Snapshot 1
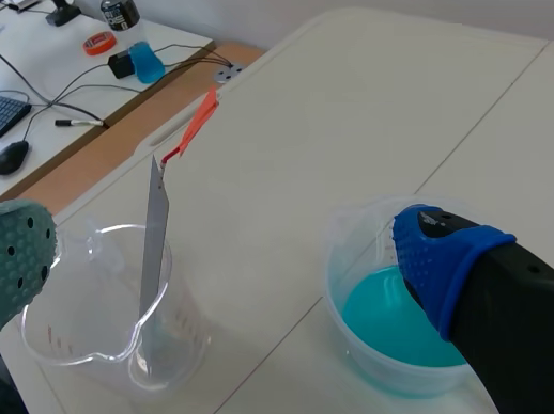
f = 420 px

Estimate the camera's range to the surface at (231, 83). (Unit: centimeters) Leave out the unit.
49.2
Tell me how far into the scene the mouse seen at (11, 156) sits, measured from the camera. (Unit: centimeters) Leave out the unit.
86.2
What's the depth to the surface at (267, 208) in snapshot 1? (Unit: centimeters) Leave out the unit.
36.9
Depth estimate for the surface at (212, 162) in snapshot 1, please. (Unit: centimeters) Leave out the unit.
41.8
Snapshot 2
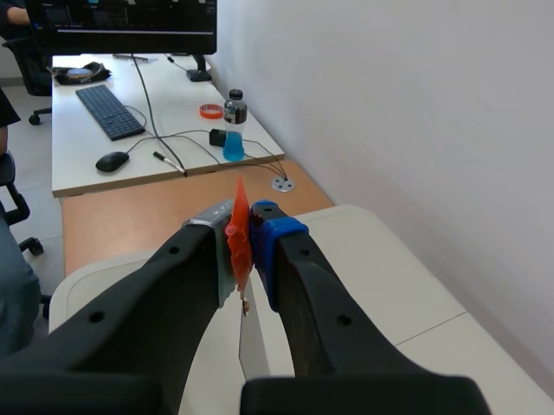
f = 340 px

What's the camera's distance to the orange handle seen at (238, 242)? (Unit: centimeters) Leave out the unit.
11.3
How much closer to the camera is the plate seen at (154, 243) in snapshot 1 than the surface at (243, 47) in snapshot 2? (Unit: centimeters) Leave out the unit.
112.7
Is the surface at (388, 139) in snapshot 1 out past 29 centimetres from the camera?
yes
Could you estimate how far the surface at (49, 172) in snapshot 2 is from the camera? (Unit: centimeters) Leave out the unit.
197.9
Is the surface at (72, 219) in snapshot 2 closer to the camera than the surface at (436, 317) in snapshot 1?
no
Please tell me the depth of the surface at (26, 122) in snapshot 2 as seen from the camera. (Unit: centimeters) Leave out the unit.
233.1
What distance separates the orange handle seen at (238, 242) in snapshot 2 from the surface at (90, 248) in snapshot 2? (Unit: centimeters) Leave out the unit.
78.8
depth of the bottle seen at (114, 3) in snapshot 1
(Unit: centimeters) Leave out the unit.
82.9
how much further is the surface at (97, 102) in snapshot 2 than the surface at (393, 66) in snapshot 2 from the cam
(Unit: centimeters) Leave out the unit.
52.1
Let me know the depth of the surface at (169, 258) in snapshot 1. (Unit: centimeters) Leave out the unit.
23.1
